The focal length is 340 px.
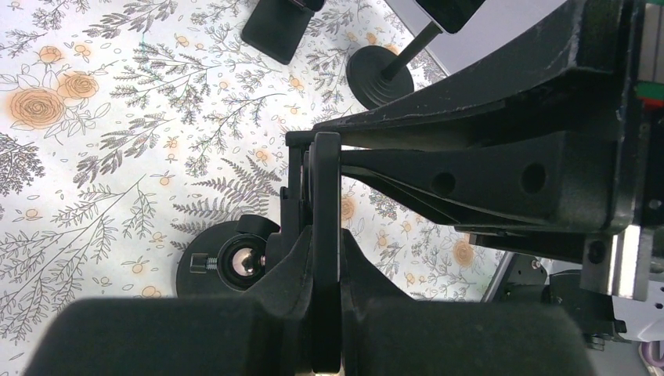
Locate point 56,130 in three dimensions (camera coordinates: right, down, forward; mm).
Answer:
(-260, -57, 312)

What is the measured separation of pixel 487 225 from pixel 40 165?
368mm

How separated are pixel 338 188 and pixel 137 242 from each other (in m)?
0.296

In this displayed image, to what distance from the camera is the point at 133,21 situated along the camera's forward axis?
0.371 metres

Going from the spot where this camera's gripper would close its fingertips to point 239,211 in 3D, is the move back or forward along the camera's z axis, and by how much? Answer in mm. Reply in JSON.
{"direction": "forward", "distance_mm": 219}

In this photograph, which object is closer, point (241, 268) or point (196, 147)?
point (241, 268)

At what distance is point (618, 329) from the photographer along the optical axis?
0.351 m

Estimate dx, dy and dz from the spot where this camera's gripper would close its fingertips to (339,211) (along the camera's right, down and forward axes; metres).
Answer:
(0.004, -0.013, -0.055)

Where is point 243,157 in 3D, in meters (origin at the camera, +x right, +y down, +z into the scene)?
(-0.103, -0.039, 0.387)

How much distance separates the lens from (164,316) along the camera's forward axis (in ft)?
0.109

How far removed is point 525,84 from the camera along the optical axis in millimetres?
94

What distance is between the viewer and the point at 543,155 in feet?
0.270

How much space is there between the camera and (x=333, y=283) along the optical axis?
9.1 cm

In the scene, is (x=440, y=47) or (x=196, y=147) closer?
(x=196, y=147)

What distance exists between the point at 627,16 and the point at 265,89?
1.265ft

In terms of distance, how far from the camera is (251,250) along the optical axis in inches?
12.68

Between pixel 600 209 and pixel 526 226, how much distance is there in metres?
0.020

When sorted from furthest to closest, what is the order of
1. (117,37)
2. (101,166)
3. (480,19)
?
(480,19), (117,37), (101,166)

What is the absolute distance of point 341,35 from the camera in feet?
1.653

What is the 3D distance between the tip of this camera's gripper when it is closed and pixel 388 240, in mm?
308

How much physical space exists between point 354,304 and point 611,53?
85mm

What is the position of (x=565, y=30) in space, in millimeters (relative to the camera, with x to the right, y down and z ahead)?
(59, -41, 84)

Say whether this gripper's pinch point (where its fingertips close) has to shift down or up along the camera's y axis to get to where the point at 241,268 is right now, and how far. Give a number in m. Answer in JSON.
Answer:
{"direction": "down", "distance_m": 0.054}

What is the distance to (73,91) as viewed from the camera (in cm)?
32.7

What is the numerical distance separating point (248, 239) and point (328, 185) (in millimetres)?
243

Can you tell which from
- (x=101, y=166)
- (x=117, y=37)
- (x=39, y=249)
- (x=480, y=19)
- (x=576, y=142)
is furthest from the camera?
(x=480, y=19)

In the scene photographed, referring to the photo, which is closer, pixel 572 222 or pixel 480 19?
pixel 572 222
